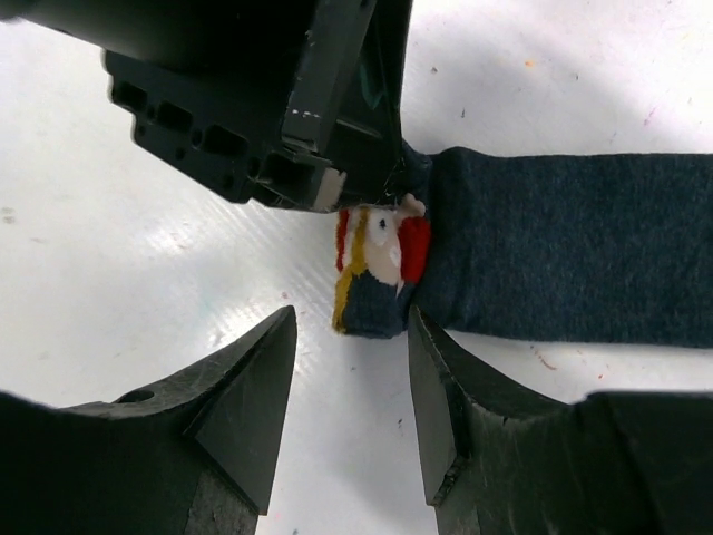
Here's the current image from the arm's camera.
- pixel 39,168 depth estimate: 22.5 cm
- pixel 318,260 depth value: 20.0 cm
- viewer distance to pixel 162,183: 21.5 cm
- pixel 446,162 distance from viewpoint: 18.6 cm
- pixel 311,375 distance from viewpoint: 19.2 cm
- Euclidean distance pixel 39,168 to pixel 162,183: 7.0 cm
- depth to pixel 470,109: 20.2 cm
